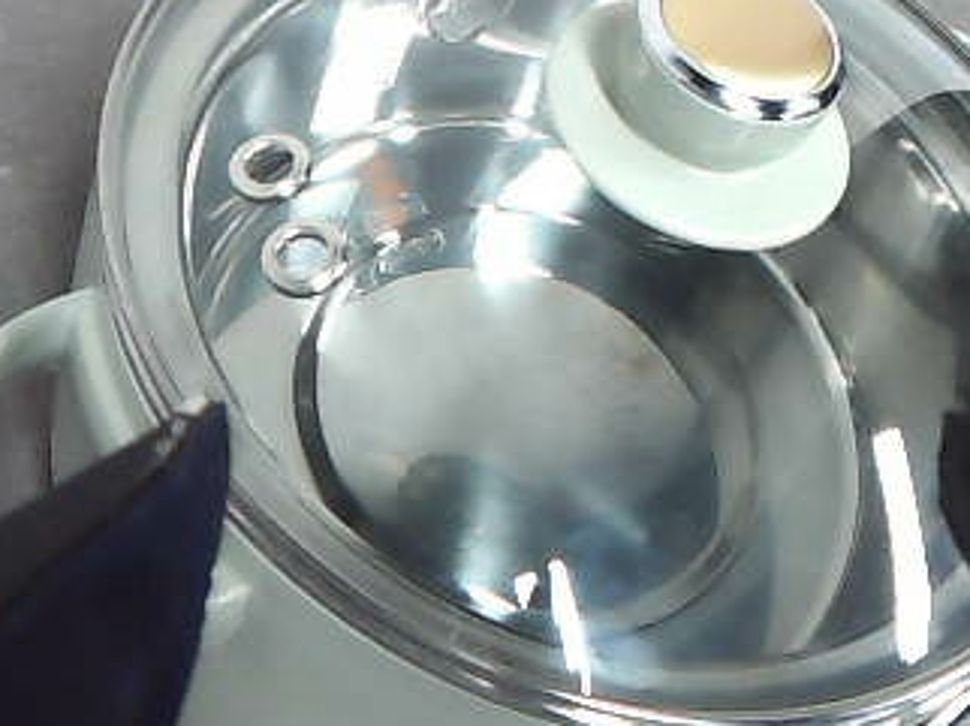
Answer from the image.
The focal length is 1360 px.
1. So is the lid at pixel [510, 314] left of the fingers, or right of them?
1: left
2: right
1: left
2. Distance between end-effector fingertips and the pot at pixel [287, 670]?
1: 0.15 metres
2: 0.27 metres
1: 0.15 metres
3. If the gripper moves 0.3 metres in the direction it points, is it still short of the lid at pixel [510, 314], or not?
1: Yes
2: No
2: No
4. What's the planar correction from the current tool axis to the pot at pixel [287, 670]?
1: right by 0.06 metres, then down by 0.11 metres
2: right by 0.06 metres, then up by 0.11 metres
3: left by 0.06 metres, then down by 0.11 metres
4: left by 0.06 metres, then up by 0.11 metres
3: left by 0.06 metres, then down by 0.11 metres
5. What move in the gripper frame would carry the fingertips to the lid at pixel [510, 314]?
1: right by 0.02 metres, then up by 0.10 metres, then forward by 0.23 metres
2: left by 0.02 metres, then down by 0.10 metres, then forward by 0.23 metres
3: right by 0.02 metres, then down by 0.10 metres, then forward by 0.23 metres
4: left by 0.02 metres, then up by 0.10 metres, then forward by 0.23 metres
2: left by 0.02 metres, then down by 0.10 metres, then forward by 0.23 metres
